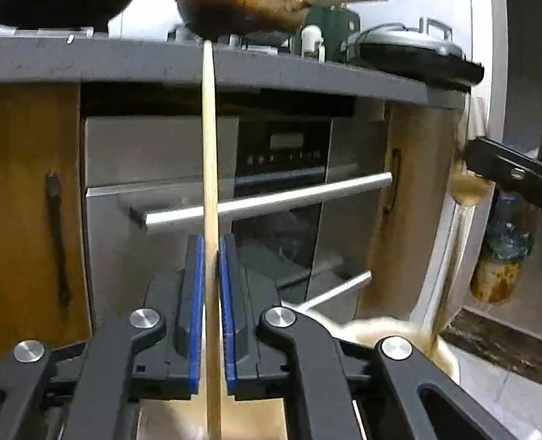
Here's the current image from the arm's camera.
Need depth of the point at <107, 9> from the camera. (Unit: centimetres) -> 49.2
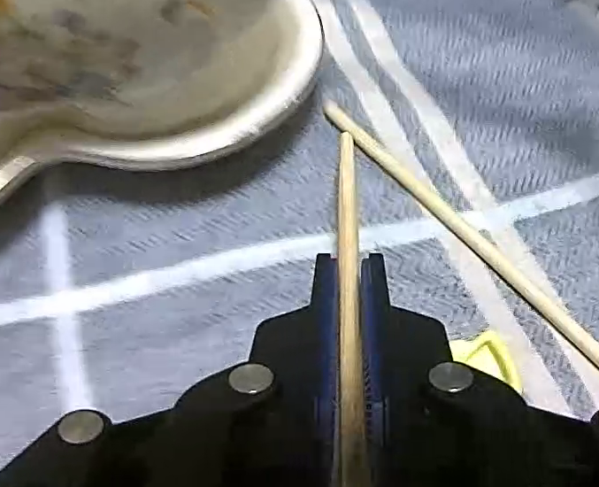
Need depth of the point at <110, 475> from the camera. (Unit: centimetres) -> 7.2
